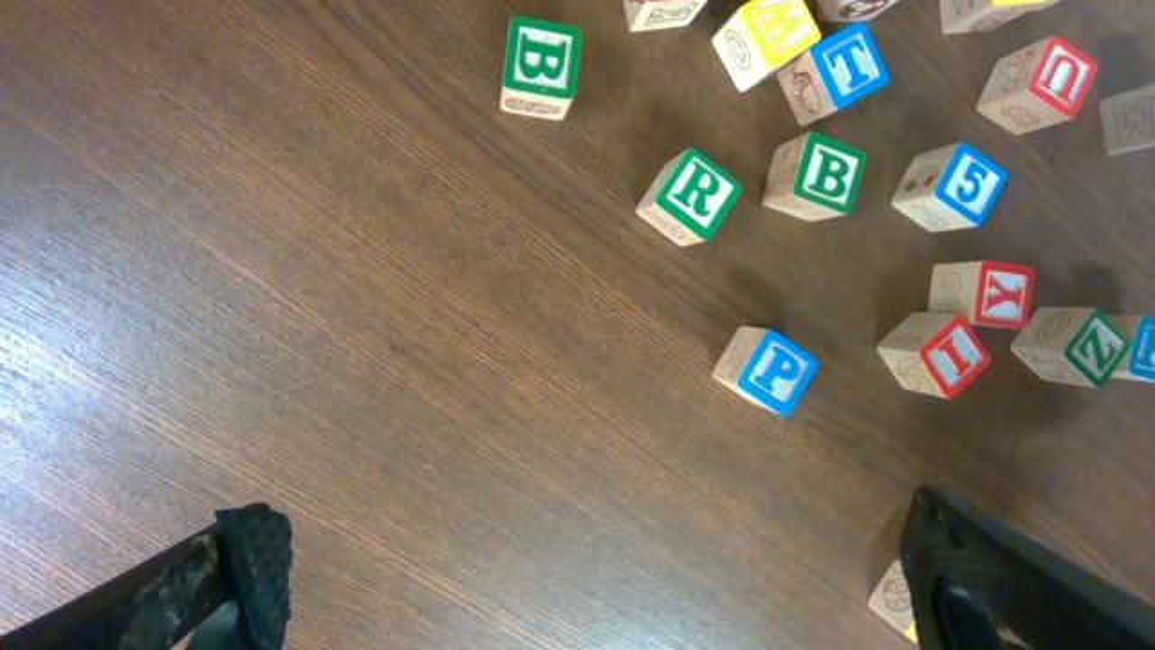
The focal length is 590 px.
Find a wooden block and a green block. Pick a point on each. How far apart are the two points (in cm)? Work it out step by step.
Wooden block: pixel (935, 358), depth ≈ 27.7 cm
Green block: pixel (832, 168), depth ≈ 26.4 cm
Offset in the image plane ≈ 10.3 cm
Depth offset = 27.7 - 26.4 = 1.3 cm
Total distance = sqrt(offset in the image plane^2 + depth offset^2) = sqrt(10.3^2 + 1.3^2) = 10.4 cm
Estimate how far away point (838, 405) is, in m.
0.304
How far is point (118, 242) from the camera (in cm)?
24.8
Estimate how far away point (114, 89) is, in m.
0.245
